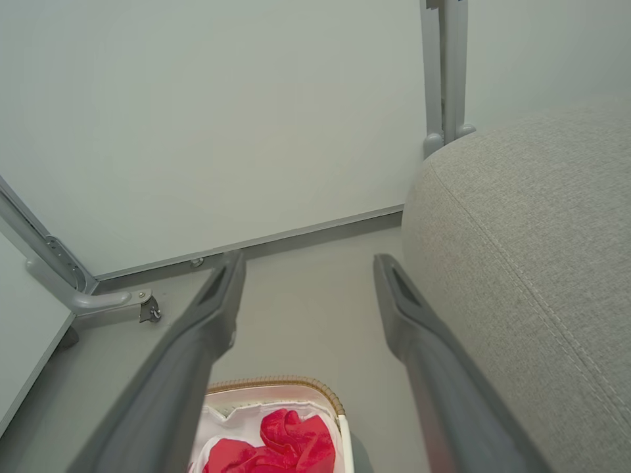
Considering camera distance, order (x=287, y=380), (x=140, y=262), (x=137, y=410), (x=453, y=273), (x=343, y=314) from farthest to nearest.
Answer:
(x=140, y=262) > (x=343, y=314) > (x=287, y=380) > (x=453, y=273) > (x=137, y=410)

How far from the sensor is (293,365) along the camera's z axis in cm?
62.3

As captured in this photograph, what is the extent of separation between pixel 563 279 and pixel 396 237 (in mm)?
610

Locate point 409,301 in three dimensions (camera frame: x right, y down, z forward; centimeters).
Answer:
(2.5, 1.7, 8.7)

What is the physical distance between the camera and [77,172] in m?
0.733

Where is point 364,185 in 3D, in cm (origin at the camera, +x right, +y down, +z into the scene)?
(11.4, -12.0, 78.0)

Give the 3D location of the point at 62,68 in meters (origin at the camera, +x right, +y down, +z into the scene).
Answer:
(-0.487, -0.325, 0.607)

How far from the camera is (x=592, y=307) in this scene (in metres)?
0.209

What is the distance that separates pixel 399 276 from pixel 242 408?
1.486 ft

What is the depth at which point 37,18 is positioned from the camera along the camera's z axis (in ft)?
1.812

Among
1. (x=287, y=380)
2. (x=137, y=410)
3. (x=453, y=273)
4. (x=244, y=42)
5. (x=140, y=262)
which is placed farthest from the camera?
(x=140, y=262)

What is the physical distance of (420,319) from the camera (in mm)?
79

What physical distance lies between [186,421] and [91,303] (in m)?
0.932

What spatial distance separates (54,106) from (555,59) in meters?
0.996

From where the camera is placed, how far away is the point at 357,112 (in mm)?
686

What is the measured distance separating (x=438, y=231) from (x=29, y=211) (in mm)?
966

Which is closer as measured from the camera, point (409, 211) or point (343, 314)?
point (409, 211)

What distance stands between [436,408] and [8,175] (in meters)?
1.025

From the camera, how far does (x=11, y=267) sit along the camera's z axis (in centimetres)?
67.0

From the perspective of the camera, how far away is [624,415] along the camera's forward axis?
0.168m

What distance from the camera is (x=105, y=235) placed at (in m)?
0.837

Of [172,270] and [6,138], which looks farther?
[172,270]

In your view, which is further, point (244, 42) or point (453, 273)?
point (244, 42)
